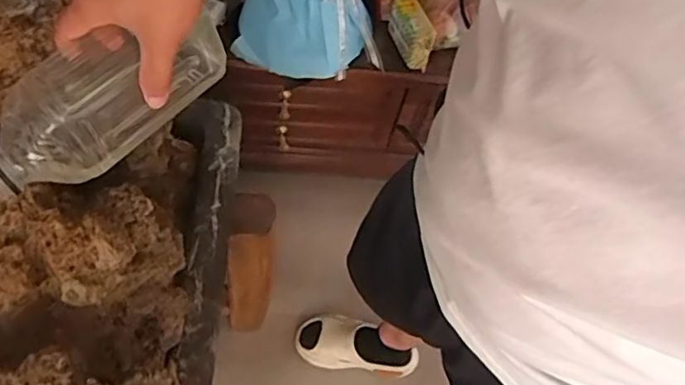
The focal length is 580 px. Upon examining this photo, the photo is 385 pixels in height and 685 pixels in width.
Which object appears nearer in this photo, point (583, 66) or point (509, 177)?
point (583, 66)

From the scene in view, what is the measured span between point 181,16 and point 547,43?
24.8cm

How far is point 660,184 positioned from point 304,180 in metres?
1.21

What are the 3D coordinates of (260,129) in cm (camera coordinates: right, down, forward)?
(-19.3, -14.7, 134.0)

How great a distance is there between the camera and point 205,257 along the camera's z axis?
2.507 ft

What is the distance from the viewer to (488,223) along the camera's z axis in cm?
33.2

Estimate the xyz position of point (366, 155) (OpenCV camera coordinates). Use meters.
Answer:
(0.057, -0.091, 1.411)

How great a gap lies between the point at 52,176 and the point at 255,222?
20.53 inches

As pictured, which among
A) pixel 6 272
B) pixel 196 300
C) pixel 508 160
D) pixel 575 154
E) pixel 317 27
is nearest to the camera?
pixel 575 154

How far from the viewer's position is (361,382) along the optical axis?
4.426 ft

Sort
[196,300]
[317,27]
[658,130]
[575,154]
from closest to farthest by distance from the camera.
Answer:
1. [658,130]
2. [575,154]
3. [196,300]
4. [317,27]

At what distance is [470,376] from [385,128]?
2.682 ft

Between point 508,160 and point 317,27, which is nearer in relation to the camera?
point 508,160

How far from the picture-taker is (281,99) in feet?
4.03

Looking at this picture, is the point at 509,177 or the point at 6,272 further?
the point at 6,272

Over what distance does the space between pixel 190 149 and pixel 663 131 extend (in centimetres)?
68.4

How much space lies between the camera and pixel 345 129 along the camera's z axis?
52.18 inches

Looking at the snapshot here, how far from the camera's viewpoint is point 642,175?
258mm

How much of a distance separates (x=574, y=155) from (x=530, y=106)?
1.36 inches

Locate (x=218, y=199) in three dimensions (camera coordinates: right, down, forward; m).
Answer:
(-0.176, 0.009, 0.810)

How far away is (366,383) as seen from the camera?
1349mm

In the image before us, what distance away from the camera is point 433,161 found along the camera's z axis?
40.2cm

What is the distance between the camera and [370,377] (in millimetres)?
1356
